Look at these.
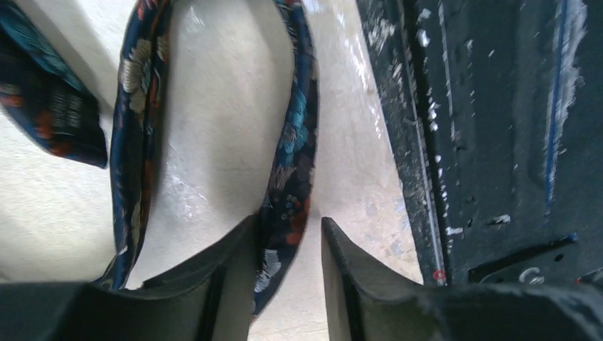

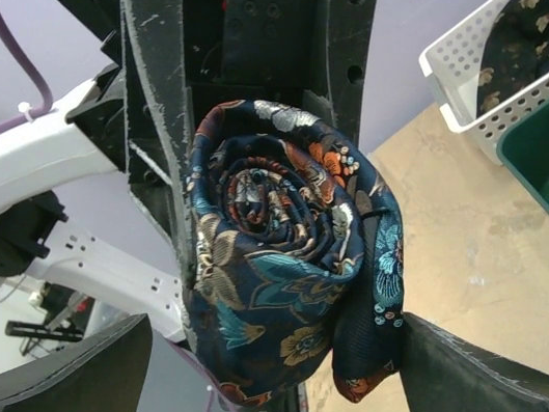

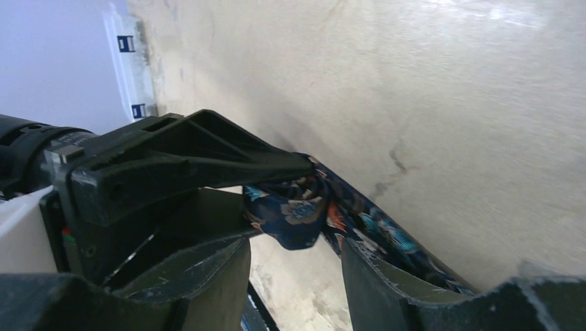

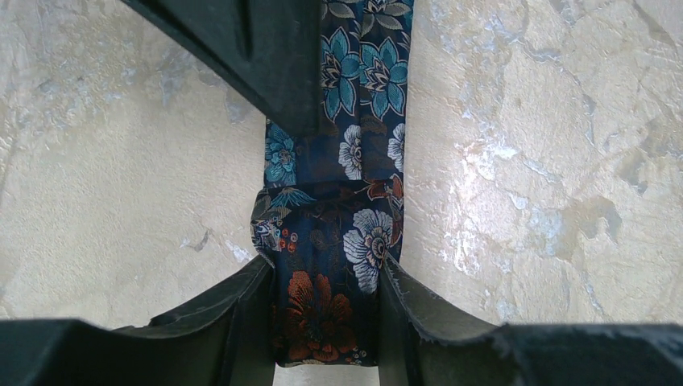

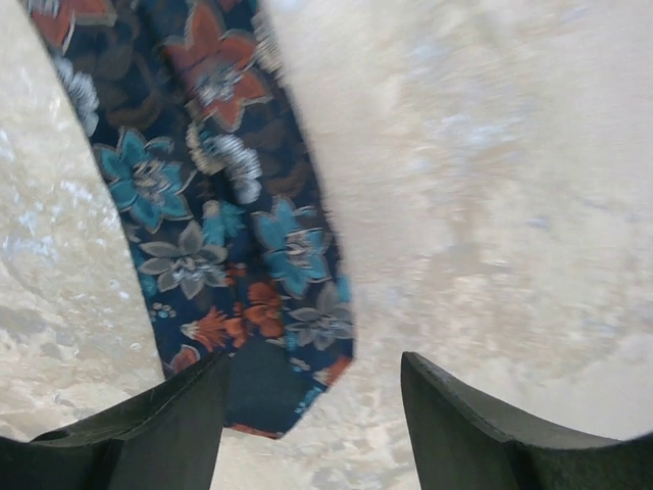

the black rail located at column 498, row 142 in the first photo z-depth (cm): 15.2
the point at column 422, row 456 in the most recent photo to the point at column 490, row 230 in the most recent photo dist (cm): 12.3
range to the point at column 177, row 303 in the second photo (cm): 54.3
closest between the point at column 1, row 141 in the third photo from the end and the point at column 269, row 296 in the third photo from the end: point at column 1, row 141 in the third photo from the end
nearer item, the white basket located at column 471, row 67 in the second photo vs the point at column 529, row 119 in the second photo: point at column 529, row 119 in the second photo
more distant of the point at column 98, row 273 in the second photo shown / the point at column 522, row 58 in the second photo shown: point at column 522, row 58 in the second photo shown
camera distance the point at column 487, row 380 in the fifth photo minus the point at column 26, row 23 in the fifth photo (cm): 11.2
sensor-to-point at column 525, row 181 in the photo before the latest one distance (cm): 17.4
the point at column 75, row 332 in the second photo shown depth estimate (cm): 180.0
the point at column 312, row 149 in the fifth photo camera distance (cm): 17.3
